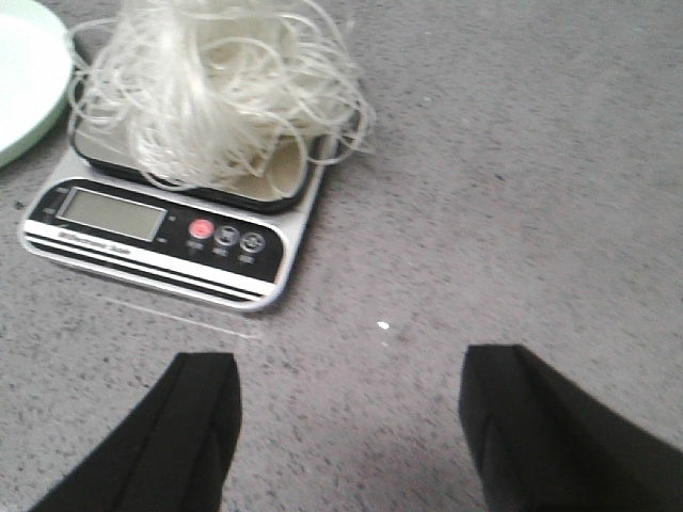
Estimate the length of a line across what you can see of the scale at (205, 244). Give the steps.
Physical size ≈ 15.0 cm
Edges: (50, 175), (301, 239)
Size in pixels = sqrt((301 - 50)^2 + (239 - 175)^2) = 259 px
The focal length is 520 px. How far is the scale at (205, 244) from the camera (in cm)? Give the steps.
Depth = focal length * physical size / size in pixels = 520 * 15.0 / 259 = 30.1 cm
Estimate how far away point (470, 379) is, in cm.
10.3
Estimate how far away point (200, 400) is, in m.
0.090
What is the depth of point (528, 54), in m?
0.418
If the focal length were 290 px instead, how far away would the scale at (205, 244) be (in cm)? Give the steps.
Depth = focal length * physical size / size in pixels = 290 * 15.0 / 259 = 16.8 cm
